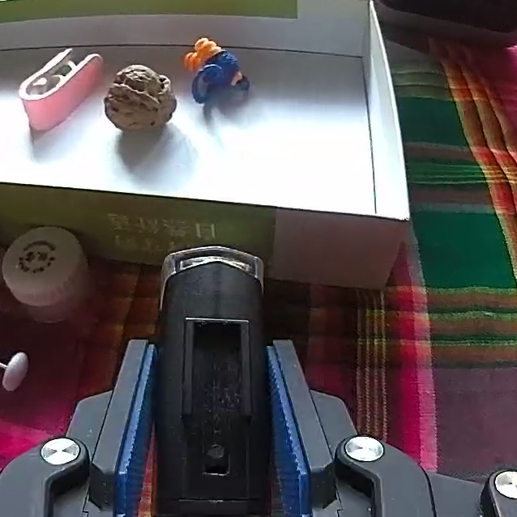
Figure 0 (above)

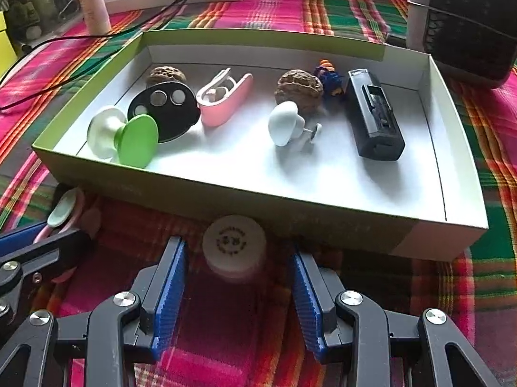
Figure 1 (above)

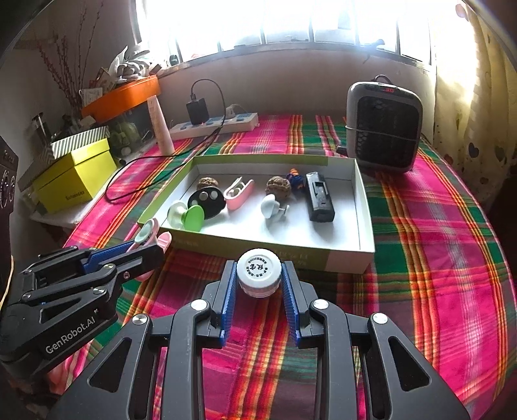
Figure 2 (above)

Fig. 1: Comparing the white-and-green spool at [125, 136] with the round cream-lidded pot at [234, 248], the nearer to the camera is the round cream-lidded pot.
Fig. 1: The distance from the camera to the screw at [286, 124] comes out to sixteen centimetres.
